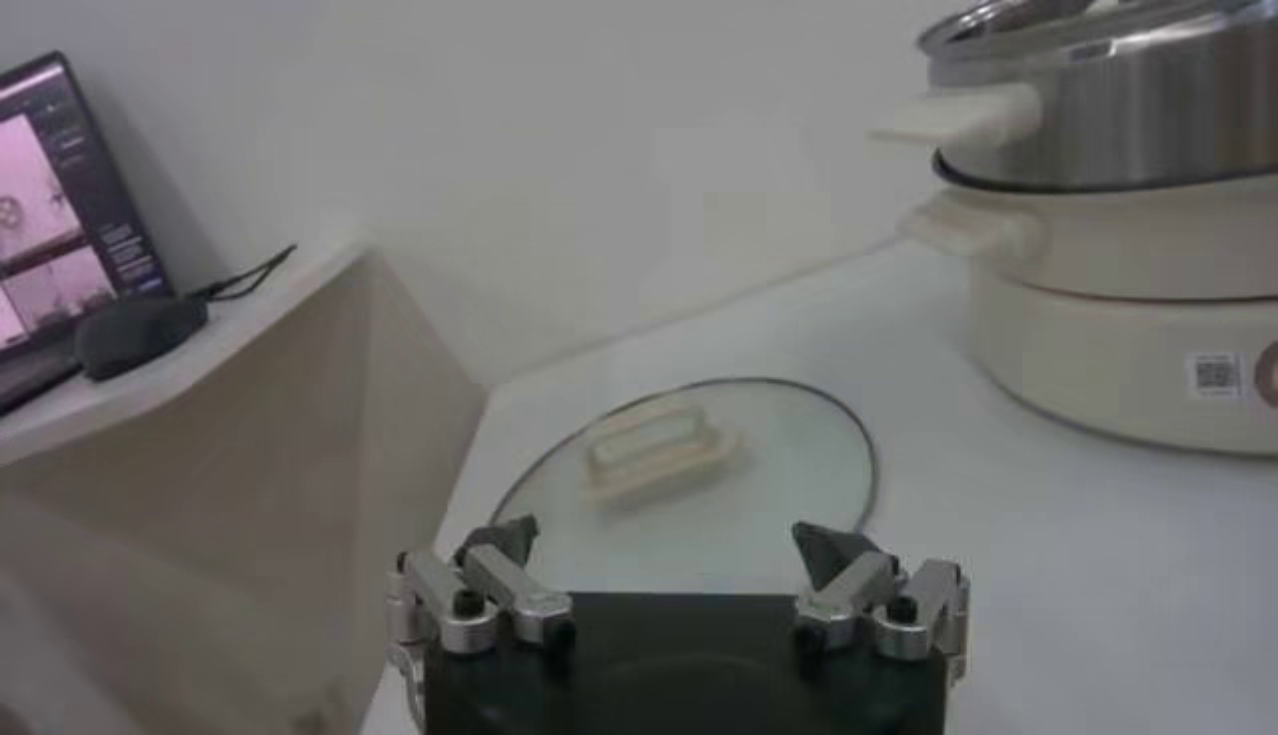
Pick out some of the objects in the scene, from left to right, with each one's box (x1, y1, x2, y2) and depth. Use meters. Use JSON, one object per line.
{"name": "laptop", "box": [0, 54, 172, 415], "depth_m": 0.628}
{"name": "black computer mouse", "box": [76, 298, 208, 381], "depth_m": 0.442}
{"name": "glass pot lid", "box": [493, 377, 877, 593], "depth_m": 0.444}
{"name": "white electric cooker", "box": [883, 0, 1278, 453], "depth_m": 0.280}

